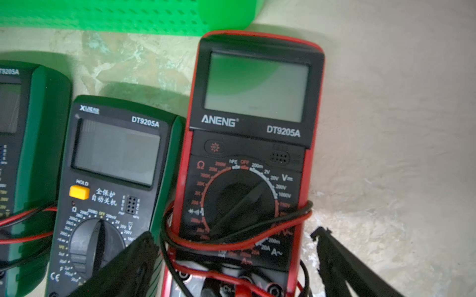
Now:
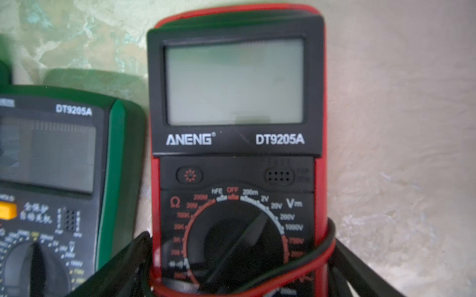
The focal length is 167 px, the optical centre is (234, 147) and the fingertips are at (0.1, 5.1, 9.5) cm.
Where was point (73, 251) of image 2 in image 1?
[131, 230]
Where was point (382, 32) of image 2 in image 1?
[367, 71]
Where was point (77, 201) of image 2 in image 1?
[138, 191]
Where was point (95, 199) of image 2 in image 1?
[153, 190]
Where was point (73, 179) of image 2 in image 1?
[137, 174]
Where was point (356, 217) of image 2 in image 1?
[344, 213]
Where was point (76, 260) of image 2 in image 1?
[132, 236]
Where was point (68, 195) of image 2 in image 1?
[132, 186]
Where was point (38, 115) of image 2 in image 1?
[115, 122]
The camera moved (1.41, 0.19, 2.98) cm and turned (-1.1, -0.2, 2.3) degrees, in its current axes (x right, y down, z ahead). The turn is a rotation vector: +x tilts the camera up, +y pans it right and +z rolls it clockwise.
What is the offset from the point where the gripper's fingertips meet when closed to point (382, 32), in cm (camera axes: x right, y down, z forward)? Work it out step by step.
Match in image 1: (367, 71)
Lens distortion: small
With the camera's turn undone = (367, 71) rotated by (1.1, 0.2, -2.3) degrees = (366, 62)
Disparity in y = 62 - 32 = 30 px
Pixels from centre = 62 - 147 = -85 px
Depth = (focal length × move down - pixels from centre × move ahead) / disparity = (167 × 0.19 - (-85) × 2.98) / 30 = (31.73 - (-253.3)) / 30 = 285.03 / 30 = 9.5 cm
Right of the camera ≈ 8.4 cm
Down from the camera ≈ -6.1 cm
Offset = (right, down, depth) - fingertips = (8.4, -6.1, 9.5) - (0.1, 5.1, 9.5) = (8.3, -11.2, 0.0) cm
Would the fingertips close on that exact spot? no
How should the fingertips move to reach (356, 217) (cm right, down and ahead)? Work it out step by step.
Match in image 1: (344, 213)
Lens distortion: small, but non-square pixels can throw off triangulation
Estimated depth ≈ 10.6 cm
Right of the camera ≈ 7.7 cm
Down from the camera ≈ 4.1 cm
Offset = (right, down, depth) - fingertips = (7.7, 4.1, 10.6) - (0.1, 5.1, 9.5) = (7.6, -1.0, 1.1) cm
Would the fingertips close on that exact spot? no
